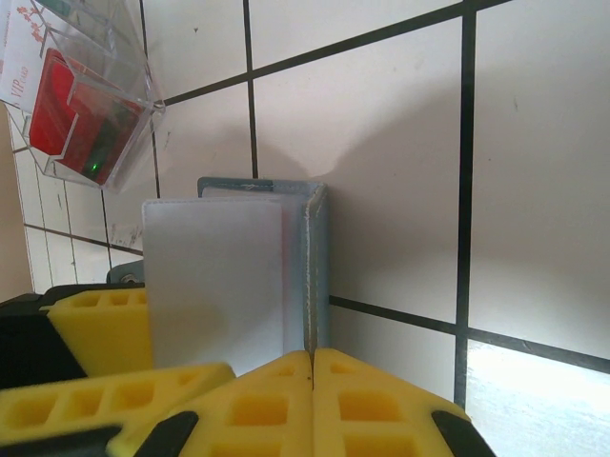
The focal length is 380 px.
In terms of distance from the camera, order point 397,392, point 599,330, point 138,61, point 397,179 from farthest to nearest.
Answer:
point 138,61
point 397,179
point 599,330
point 397,392

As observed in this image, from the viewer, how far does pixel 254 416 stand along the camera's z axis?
0.072m

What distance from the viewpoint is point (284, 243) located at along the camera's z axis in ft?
0.470

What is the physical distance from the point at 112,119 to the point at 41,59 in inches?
2.09

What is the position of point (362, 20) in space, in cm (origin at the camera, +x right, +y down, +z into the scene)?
(2.1, -7.5, 13.2)

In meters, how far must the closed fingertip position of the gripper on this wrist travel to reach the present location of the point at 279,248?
0.058

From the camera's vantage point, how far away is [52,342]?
0.134 m

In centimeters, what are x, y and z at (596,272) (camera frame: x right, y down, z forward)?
(7.6, 1.0, 9.7)

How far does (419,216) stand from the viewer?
12.8 cm

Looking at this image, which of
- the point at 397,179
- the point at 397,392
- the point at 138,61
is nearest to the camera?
the point at 397,392

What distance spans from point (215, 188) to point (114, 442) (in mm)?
138

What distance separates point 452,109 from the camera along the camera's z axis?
11.6cm

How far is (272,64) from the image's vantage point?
0.165 meters

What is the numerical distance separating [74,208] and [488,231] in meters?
0.382

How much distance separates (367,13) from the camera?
131 mm

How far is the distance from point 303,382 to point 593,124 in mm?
94

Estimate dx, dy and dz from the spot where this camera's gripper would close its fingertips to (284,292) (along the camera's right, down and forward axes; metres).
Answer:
(-0.010, -0.011, 0.051)

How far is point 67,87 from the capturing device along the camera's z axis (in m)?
0.217

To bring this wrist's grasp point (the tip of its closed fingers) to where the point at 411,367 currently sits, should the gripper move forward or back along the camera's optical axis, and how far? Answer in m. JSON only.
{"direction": "forward", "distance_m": 0.045}

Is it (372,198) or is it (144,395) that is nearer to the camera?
(144,395)

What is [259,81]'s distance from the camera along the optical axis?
171 mm

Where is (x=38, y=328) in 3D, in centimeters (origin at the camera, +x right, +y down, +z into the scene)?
(-9.4, 3.4, 13.2)

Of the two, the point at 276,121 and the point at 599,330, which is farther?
the point at 276,121

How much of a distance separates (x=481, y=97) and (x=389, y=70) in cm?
3.3

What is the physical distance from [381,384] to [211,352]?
0.314 ft

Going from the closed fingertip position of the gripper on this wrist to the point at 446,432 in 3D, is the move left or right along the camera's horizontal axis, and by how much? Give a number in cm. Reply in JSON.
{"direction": "right", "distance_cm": 2.0}
